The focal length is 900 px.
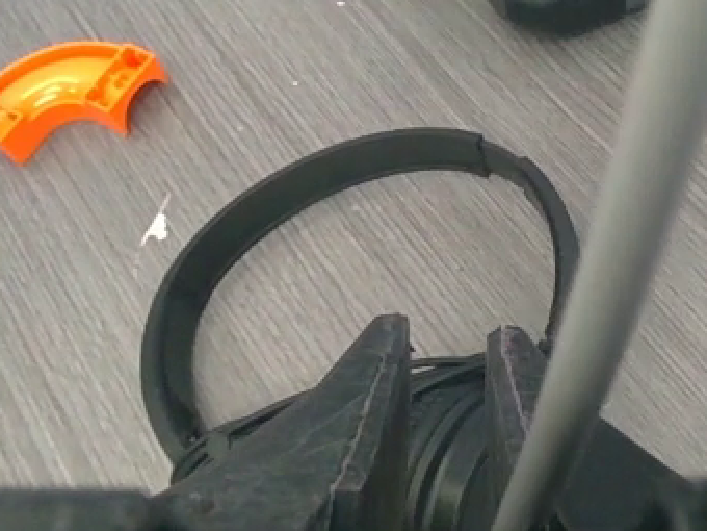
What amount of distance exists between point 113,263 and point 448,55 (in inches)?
6.30

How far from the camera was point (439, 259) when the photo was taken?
1.108ft

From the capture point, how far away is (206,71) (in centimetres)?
39.8

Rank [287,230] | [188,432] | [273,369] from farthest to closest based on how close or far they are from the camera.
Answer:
[287,230]
[273,369]
[188,432]

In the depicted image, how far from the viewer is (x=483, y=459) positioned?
0.245 m

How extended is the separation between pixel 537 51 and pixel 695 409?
162mm

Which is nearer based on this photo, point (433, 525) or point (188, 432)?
point (433, 525)

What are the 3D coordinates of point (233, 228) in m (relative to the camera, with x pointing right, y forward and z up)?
(-0.043, 0.345, 0.014)

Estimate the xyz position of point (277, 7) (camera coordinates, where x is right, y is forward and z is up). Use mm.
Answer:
(-33, 406, 116)

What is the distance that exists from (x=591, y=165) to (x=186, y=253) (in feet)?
0.512

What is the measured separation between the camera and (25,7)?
0.434m

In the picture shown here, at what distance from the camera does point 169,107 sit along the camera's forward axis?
15.47 inches

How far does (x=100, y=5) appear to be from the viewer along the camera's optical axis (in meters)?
0.425

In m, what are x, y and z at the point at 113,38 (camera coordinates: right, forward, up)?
(-0.106, 0.415, 0.102)

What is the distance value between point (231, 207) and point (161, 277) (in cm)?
4.3

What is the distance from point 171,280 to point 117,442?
61mm

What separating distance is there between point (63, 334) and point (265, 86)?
0.129m

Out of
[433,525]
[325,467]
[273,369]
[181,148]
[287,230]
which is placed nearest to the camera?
[325,467]

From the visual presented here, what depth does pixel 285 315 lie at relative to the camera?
34.1 cm

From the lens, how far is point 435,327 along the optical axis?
0.327 m

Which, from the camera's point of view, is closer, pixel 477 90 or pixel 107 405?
pixel 107 405

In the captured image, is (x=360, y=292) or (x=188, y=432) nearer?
(x=188, y=432)

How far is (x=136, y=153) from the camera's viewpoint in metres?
0.385
